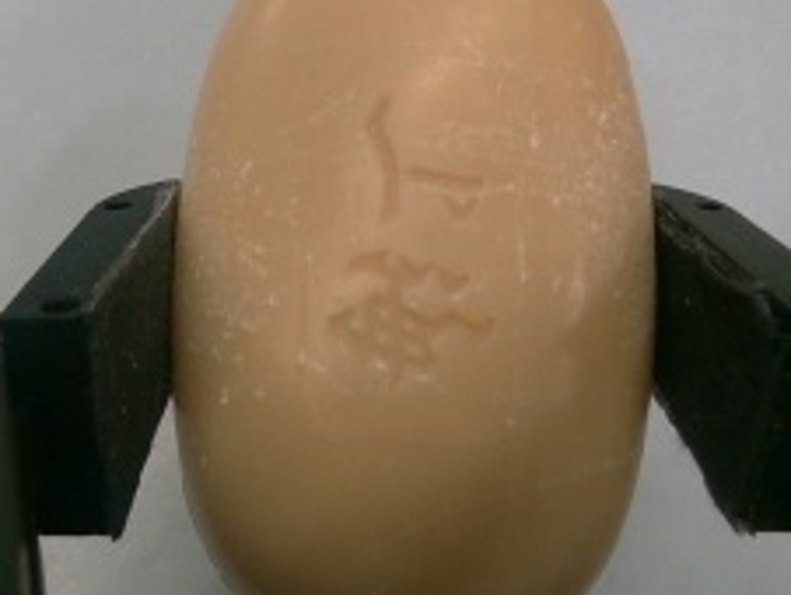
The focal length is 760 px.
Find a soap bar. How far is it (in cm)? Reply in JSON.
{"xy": [414, 281], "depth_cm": 8.2}
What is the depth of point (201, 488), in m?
0.090
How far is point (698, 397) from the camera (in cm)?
8.8
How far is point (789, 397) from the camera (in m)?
0.074
